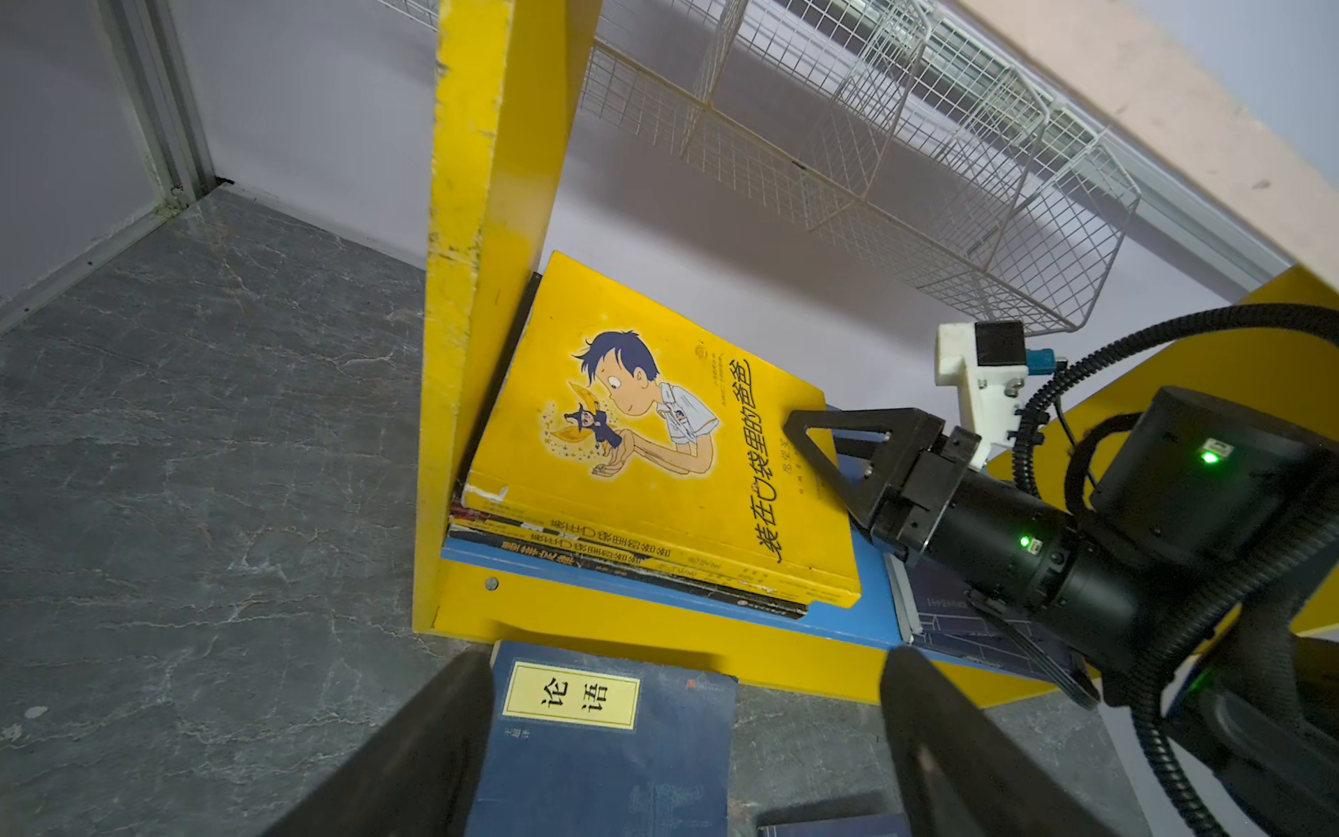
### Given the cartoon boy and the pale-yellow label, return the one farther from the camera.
The pale-yellow label

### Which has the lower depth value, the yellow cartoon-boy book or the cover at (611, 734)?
The yellow cartoon-boy book

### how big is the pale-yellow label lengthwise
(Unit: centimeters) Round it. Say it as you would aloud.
Nine centimetres

